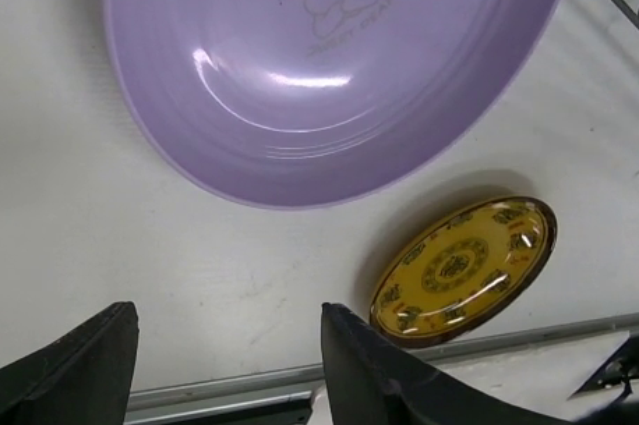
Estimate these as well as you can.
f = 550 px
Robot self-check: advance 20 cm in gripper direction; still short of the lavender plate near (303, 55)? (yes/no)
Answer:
No.
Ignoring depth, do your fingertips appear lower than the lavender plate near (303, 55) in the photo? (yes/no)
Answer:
Yes.
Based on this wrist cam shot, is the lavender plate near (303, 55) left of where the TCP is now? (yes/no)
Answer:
No.
